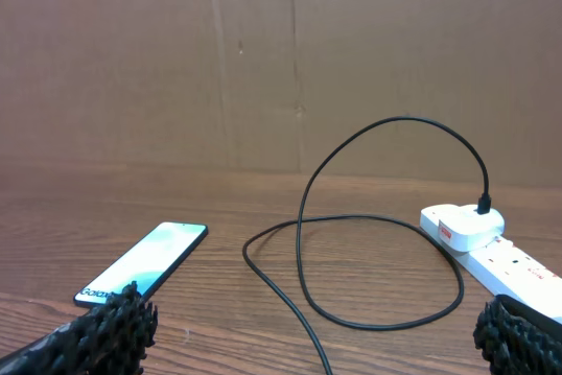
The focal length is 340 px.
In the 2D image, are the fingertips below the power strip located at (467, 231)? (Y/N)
Y
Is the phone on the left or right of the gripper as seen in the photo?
left
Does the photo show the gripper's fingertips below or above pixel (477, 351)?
above
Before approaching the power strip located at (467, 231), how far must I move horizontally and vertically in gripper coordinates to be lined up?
right by 15.4 centimetres; down by 12.6 centimetres
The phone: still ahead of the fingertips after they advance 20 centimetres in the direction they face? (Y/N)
Y
